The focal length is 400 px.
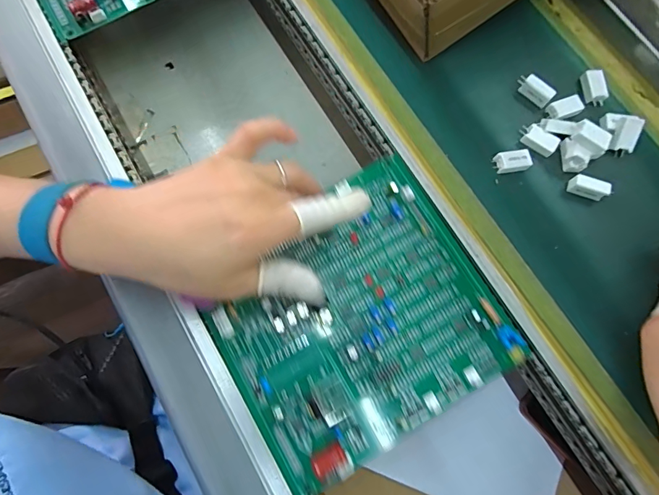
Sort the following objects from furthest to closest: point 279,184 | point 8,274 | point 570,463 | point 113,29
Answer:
point 8,274, point 113,29, point 570,463, point 279,184

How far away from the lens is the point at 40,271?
1.767 ft

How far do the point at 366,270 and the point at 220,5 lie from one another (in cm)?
39.6

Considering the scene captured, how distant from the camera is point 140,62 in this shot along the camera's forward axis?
465 millimetres

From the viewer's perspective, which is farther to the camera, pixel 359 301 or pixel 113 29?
pixel 113 29

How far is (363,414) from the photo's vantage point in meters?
0.272

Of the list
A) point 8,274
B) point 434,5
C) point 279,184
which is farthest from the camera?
point 8,274

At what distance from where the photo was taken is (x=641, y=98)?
325mm

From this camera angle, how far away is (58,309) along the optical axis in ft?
2.098

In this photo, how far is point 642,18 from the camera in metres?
0.357

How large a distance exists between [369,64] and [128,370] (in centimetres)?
38.7

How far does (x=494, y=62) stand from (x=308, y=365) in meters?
0.286

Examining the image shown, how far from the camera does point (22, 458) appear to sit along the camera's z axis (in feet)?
0.696

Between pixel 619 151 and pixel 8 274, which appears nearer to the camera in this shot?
pixel 619 151

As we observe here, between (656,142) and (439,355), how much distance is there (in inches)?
9.64

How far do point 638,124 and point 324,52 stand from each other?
0.253 m

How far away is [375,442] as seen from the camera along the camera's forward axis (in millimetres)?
269

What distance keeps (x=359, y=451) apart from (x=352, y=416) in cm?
2.3

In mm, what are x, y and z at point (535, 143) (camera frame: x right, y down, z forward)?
(160, -81, 312)

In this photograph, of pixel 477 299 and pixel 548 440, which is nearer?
pixel 477 299

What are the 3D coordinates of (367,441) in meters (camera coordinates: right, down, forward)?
(0.025, 0.130, 0.269)

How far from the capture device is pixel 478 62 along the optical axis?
335 mm

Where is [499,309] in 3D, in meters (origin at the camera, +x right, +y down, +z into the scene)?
(0.124, 0.045, 0.294)
